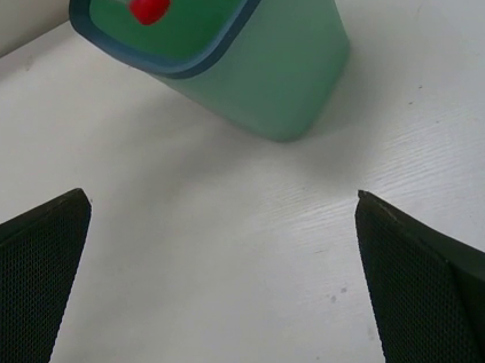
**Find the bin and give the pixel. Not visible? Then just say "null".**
(297, 53)

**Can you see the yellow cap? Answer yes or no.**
No

